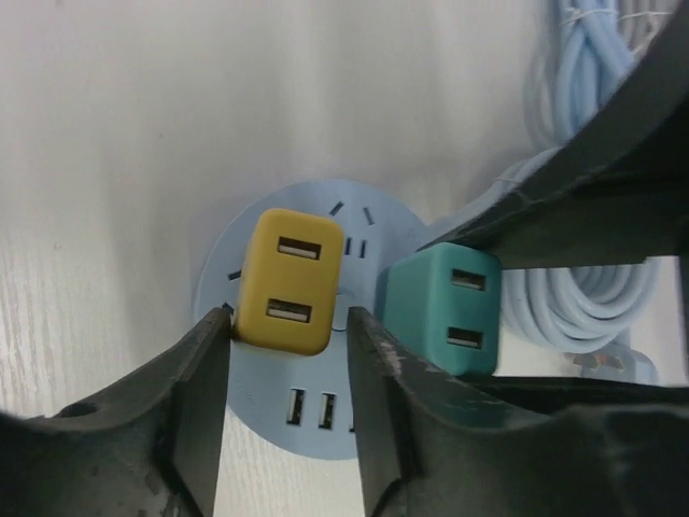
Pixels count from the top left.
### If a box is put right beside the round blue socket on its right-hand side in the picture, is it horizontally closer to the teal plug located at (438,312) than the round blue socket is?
Yes

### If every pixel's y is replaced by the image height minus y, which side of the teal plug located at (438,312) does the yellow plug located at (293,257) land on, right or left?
Left

